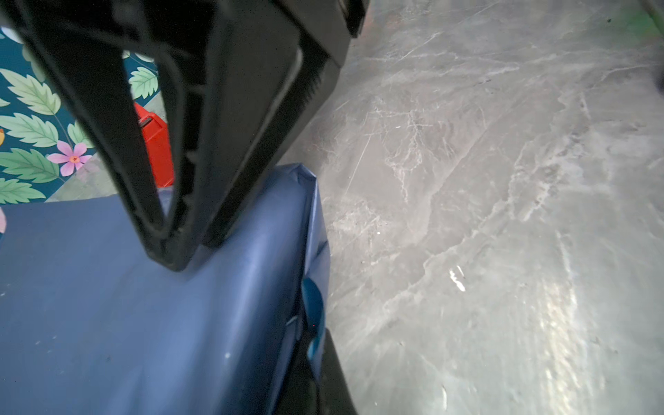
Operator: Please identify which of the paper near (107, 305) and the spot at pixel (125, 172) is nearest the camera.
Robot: spot at pixel (125, 172)
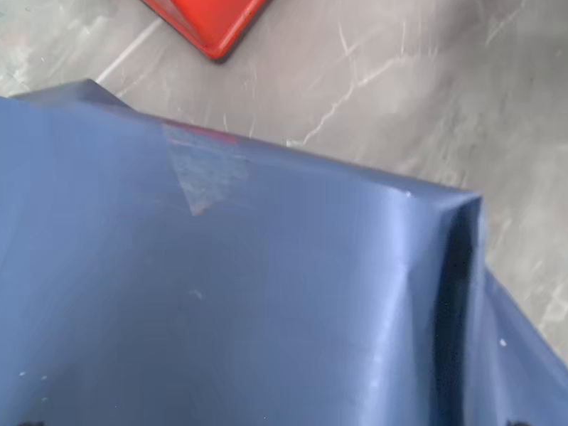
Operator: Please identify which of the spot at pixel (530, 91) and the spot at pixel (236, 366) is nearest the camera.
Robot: spot at pixel (236, 366)
